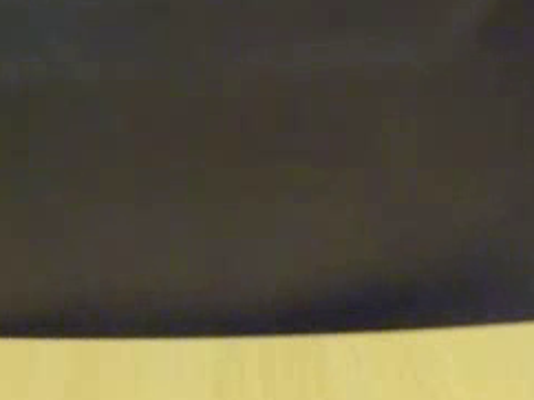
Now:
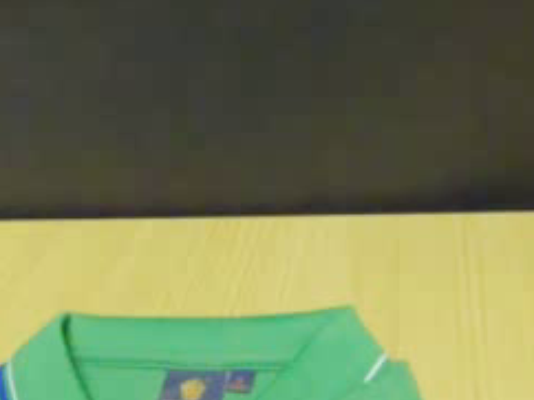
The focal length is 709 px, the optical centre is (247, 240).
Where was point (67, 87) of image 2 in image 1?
out of view
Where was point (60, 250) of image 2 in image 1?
out of view
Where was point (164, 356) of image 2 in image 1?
out of view
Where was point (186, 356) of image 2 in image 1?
out of view
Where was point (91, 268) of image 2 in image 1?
out of view
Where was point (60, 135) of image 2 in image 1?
out of view
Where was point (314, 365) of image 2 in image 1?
out of view
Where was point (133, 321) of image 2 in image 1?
out of view
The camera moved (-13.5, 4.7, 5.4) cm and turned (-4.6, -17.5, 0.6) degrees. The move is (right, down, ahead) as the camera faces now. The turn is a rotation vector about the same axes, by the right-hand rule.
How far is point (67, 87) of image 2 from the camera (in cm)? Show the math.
Same point in image 1: out of view, so can't triangulate
Depth by eye ≈ 38.2 cm
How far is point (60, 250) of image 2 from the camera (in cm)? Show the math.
Same point in image 1: out of view, so can't triangulate
Depth by eye ≈ 41.2 cm
